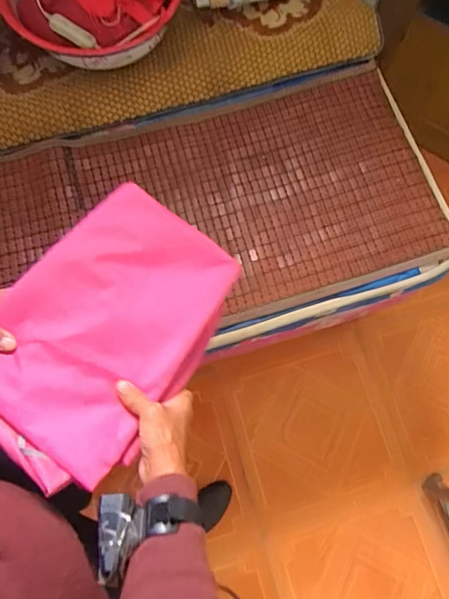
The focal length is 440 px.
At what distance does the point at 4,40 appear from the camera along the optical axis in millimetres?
956

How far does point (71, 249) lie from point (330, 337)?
1039 mm

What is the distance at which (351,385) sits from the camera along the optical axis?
144.9 centimetres

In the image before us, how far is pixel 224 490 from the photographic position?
1370 millimetres

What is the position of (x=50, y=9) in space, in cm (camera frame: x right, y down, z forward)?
(-34.3, -57.3, 83.6)

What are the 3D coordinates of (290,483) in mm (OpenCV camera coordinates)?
(205, 556, 1368)

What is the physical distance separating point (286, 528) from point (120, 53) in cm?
132.8

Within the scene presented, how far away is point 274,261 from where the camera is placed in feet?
2.822

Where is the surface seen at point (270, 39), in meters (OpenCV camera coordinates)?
(0.106, -0.596, 0.954)

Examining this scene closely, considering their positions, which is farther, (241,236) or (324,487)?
(324,487)

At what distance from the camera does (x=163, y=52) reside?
0.948 m

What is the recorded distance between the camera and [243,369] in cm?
142.3

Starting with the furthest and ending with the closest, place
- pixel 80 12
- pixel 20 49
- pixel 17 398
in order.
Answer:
1. pixel 20 49
2. pixel 80 12
3. pixel 17 398

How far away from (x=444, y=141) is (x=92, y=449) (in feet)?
5.271

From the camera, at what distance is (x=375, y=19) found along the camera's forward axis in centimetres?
95.1

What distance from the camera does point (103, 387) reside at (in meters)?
0.540

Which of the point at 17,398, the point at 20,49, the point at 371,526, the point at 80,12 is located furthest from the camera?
the point at 371,526

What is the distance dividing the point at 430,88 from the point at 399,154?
75.4 cm

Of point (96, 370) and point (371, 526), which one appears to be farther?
point (371, 526)

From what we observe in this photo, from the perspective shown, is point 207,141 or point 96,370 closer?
point 96,370

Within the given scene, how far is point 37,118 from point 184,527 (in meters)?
0.856

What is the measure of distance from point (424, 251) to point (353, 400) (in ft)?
2.412

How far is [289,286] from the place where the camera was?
0.847 metres
